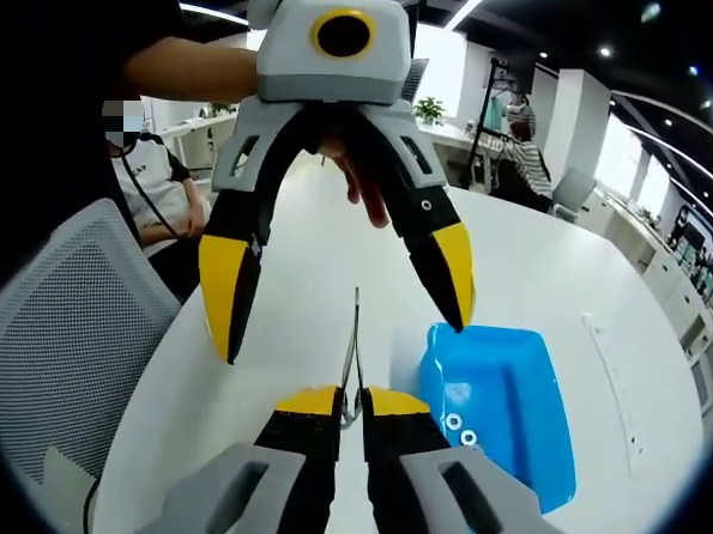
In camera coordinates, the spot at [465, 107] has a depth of 317 centimeters.
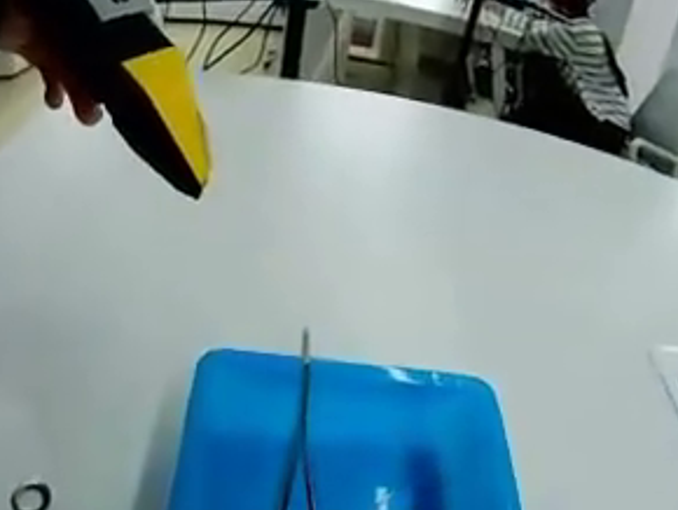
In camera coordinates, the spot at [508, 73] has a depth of 208 centimeters.
